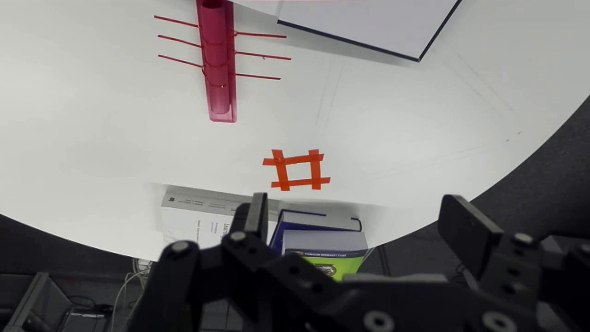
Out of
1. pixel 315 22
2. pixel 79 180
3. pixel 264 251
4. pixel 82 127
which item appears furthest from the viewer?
pixel 79 180

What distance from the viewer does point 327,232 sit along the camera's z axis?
0.688 m

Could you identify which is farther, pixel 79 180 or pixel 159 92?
pixel 79 180

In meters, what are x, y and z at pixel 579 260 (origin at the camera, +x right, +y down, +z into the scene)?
(0.094, 0.031, 0.103)

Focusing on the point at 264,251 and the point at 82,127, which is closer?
the point at 264,251

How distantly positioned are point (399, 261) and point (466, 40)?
213.5cm

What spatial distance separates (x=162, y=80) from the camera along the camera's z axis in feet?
1.517

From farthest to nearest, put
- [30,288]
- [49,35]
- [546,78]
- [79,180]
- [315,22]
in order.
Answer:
[30,288] → [79,180] → [546,78] → [49,35] → [315,22]

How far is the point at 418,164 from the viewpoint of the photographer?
0.587 m

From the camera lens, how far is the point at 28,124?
52.2 cm

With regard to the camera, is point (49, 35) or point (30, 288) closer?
point (49, 35)

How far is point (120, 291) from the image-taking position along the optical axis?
287.5 cm

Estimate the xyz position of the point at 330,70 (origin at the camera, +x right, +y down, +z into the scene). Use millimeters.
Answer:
(57, -136, 450)

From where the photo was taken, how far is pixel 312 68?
0.449 meters

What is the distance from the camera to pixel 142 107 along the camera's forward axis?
497mm

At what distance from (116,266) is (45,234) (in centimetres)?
56.9

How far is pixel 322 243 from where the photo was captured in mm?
669

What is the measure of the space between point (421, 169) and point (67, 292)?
3.506 m

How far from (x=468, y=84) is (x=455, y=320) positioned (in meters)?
0.478

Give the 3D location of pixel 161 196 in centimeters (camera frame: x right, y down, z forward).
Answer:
(-27.0, 6.4, 66.2)

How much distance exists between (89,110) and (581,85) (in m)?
0.752

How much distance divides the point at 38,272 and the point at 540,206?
3.727 metres

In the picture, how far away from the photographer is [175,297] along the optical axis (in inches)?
3.34
